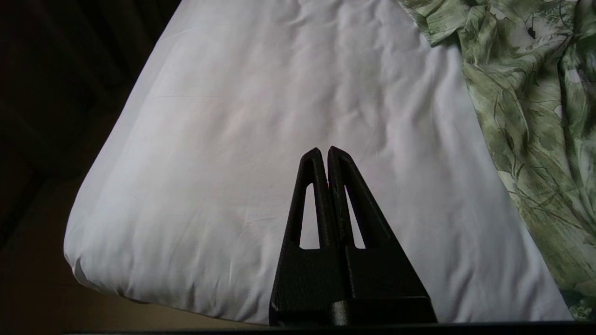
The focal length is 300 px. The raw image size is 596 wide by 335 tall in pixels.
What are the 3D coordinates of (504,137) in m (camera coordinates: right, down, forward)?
(0.228, -0.037, 0.321)

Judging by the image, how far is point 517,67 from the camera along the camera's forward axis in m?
0.374

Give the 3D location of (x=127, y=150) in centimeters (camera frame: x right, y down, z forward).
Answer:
(-18.0, -2.4, 32.7)

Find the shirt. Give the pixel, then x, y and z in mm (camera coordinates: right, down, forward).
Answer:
(526, 92), at (291, -99, 369)

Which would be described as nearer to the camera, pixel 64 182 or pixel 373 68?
pixel 373 68

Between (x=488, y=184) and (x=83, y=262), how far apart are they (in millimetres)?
413

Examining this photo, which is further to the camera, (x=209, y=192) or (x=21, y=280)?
(x=21, y=280)

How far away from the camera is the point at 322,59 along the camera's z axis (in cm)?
43.7

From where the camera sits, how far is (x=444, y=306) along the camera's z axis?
27.3 centimetres

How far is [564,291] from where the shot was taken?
0.268 meters

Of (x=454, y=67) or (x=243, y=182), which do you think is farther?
(x=454, y=67)

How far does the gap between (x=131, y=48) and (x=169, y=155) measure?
1333 mm

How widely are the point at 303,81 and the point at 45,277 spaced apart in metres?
1.050

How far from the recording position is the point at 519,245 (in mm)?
285

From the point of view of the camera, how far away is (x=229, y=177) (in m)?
0.318

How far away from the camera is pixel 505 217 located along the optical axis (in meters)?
0.297

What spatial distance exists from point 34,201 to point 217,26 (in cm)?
105.6

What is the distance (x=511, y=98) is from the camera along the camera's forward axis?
1.131 feet
